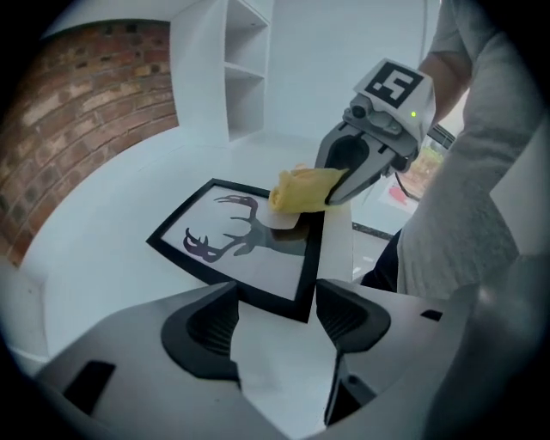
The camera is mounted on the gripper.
[request] How far does the camera sit from point (295, 111)? Tell me briefly.
[reply] I'd estimate 46.7cm.
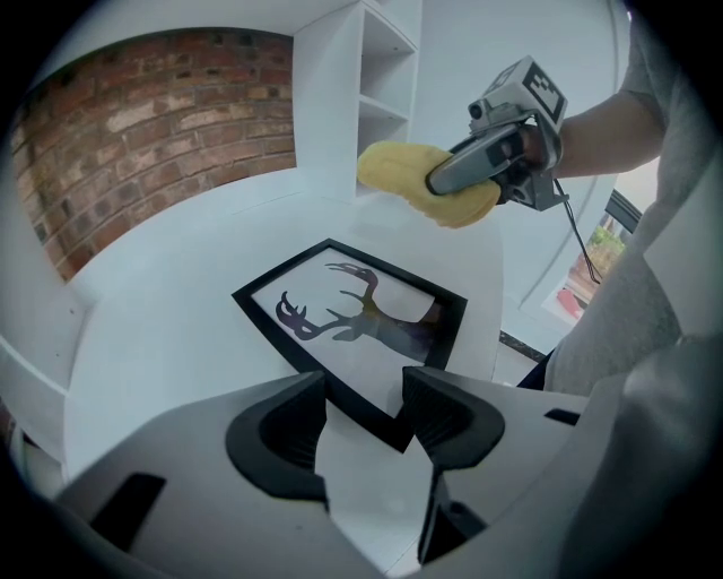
[request] How far does the camera sit from point (298, 340)? Tell me briefly.
[reply] I'd estimate 13.3cm.
